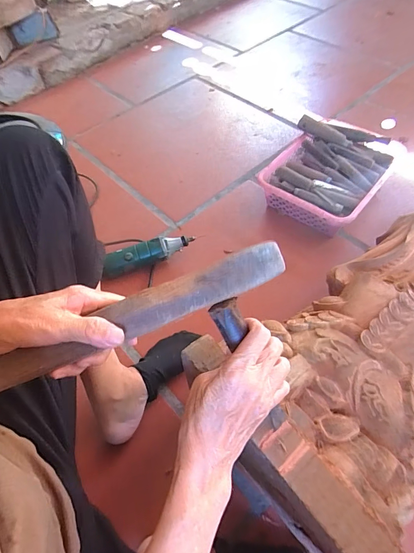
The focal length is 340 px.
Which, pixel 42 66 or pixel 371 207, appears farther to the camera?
pixel 42 66

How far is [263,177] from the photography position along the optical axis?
78.3 cm

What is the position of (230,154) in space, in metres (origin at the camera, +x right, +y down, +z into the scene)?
(0.067, -0.346, 0.962)

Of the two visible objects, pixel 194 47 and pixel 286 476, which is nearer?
pixel 286 476

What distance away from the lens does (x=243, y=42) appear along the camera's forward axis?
137.1 cm

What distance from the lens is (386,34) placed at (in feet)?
4.307

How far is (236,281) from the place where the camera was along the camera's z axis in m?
0.301

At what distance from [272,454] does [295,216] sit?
57.1 cm

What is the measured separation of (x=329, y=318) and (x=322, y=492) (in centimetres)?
20.9

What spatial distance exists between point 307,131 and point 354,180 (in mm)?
178

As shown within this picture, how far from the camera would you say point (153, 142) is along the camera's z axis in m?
1.036

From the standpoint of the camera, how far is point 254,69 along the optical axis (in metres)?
1.229

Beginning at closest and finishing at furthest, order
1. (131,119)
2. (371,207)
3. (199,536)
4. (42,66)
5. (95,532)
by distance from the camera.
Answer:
(199,536)
(95,532)
(371,207)
(131,119)
(42,66)

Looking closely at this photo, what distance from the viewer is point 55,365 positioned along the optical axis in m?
0.314

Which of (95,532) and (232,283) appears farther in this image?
(95,532)

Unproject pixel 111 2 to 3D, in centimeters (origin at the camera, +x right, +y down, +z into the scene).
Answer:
(-42.1, -120.5, 150.7)

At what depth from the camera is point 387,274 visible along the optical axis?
0.546 metres

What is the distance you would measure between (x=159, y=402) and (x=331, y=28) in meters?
1.549

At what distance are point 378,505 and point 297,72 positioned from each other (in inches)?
50.79

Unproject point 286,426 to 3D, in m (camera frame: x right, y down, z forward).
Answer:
(0.083, 0.157, 0.352)

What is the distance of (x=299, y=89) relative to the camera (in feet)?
3.765

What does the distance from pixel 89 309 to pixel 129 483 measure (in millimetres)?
335

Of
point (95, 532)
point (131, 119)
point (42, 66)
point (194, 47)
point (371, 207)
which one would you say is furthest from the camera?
point (194, 47)
